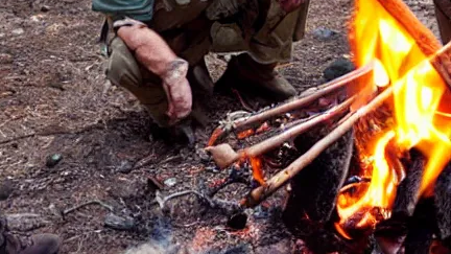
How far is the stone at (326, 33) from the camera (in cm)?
503.9
